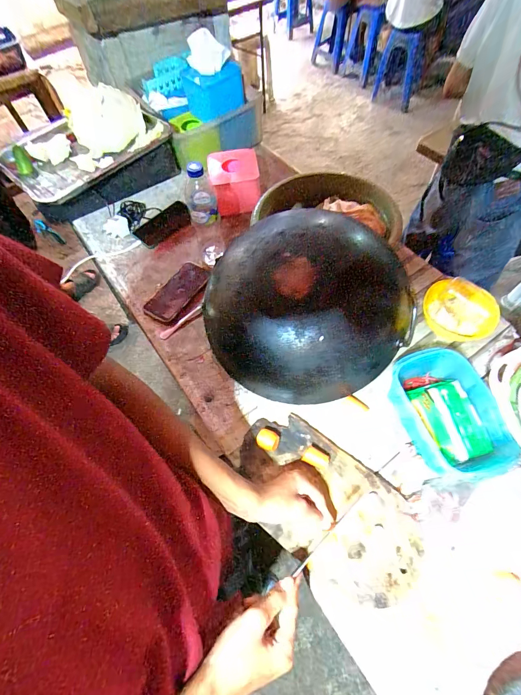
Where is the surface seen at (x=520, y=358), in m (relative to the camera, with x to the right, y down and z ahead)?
(0.434, 0.018, 0.531)

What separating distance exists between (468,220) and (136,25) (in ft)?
3.89

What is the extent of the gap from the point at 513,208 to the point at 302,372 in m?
1.03

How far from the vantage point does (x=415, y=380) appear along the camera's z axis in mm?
592

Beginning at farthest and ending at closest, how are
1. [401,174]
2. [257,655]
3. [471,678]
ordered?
1. [401,174]
2. [471,678]
3. [257,655]

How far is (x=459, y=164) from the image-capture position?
1031mm

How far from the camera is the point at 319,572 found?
0.46 meters

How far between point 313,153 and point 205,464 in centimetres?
272.4

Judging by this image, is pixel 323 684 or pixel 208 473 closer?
pixel 208 473

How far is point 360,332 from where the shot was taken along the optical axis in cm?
52.0

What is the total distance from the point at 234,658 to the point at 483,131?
1290 mm

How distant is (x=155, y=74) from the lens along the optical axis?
926 millimetres

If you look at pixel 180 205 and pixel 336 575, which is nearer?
pixel 336 575

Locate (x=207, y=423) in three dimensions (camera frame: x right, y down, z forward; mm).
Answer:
(-97, 139, 581)

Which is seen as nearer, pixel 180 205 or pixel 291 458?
pixel 291 458

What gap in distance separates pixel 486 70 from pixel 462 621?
1.26m

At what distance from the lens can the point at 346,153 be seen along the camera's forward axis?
247.9 centimetres

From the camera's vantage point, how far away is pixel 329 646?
106.7 cm

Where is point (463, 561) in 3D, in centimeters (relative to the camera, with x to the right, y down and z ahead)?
(28.8, 30.4, 45.3)

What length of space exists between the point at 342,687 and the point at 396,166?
8.970ft

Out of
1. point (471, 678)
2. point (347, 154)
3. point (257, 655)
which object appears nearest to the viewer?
point (257, 655)

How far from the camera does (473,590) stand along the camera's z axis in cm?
44.0

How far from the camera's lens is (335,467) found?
1.709 feet
